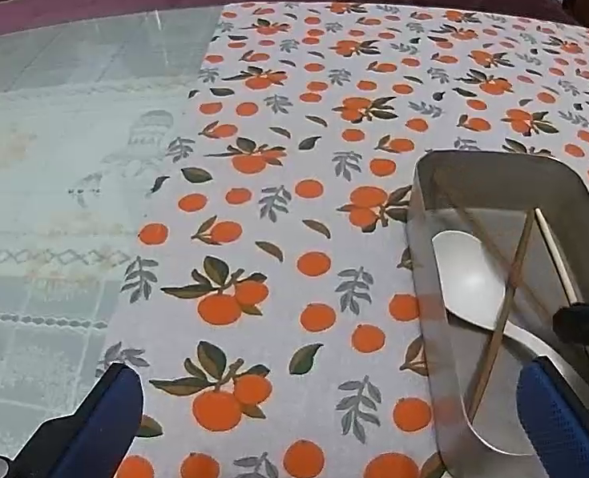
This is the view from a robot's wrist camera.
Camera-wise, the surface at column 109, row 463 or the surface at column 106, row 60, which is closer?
The surface at column 109, row 463.
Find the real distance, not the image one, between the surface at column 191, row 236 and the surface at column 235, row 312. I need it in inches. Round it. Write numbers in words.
Three inches.
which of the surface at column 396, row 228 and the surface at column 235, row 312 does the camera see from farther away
The surface at column 396, row 228.
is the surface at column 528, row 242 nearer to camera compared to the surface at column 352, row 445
Nope.
